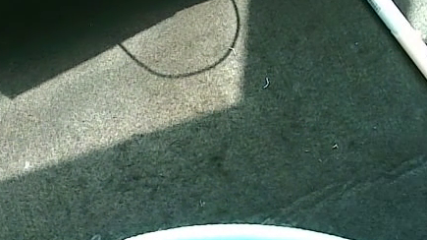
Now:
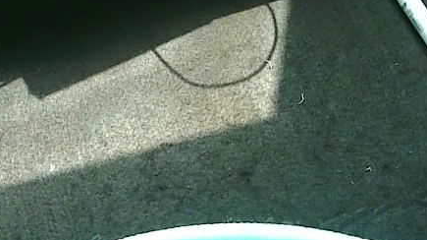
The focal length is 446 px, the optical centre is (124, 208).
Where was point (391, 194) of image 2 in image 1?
[360, 170]
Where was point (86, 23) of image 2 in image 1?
[52, 21]
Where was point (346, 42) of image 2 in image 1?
[306, 25]
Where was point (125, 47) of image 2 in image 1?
[91, 43]
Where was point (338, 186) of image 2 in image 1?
[307, 166]
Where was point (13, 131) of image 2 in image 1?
out of view
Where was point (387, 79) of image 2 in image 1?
[347, 58]
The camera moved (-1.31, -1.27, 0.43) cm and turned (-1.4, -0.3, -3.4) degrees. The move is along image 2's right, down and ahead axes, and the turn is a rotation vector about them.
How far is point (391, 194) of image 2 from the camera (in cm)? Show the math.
Match in image 1: (360, 170)
Lens distortion: small
Without the rotation = (360, 170) rotated by (1.4, 0.3, 3.4) degrees = (366, 173)
Parallax in x = 366 - 391 = -25 px
Pixels from centre = 366 - 124 = 242 px
Depth = (focal length * move right - pixels from centre * move ahead) / parallax = (446 * (-1.31) - 242 * 0.43) / (-25) = (-584.26 - 104.06) / (-25) = -688.32 / (-25) = 27.5 cm
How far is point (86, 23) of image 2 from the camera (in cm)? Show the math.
Match in image 1: (52, 21)
Lens distortion: small
Without the rotation = (52, 21) rotated by (1.4, 0.3, 3.4) degrees = (65, 4)
Parallax in x = 65 - 86 = -21 px
Pixels from centre = 65 - 124 = -59 px
Depth = (focal length * move right - pixels from centre * move ahead) / parallax = (446 * (-1.31) - (-59) * 0.43) / (-21) = (-584.26 - (-25.37)) / (-21) = -558.89 / (-21) = 26.6 cm
